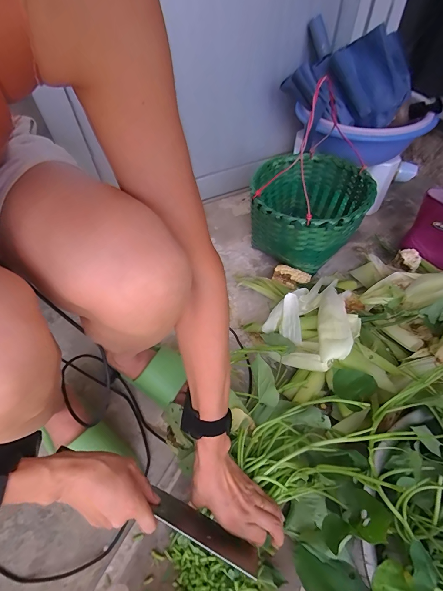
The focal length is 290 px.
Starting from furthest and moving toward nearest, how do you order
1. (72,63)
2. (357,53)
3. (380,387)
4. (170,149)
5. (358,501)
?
1. (357,53)
2. (380,387)
3. (358,501)
4. (170,149)
5. (72,63)

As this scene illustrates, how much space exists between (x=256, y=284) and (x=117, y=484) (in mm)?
500

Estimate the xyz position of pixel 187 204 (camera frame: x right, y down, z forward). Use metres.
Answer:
(-0.030, -0.081, 0.258)

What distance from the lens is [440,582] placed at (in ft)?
1.198

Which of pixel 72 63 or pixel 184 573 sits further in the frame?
pixel 184 573

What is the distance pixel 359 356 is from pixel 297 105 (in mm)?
622

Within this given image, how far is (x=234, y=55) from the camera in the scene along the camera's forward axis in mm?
776

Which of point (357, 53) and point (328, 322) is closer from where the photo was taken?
point (328, 322)

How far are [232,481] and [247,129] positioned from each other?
0.887m

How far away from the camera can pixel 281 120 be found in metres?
0.800

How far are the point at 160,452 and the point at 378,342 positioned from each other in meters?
0.489

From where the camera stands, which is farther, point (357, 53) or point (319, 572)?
point (357, 53)

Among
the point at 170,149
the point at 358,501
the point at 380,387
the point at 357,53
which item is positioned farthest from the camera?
the point at 357,53

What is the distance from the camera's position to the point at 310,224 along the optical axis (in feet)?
1.973

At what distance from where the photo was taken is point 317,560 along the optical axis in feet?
1.373

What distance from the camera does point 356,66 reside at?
684 mm

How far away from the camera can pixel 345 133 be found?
657 millimetres

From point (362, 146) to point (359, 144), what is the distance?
1.0 centimetres

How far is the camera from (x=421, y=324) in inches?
23.31

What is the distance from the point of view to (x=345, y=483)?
413 millimetres

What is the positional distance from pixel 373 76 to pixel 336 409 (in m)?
0.720

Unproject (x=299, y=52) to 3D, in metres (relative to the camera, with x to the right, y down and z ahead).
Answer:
(0.191, -0.592, 0.711)

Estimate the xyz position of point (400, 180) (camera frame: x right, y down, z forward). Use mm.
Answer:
(633, -407, 1031)
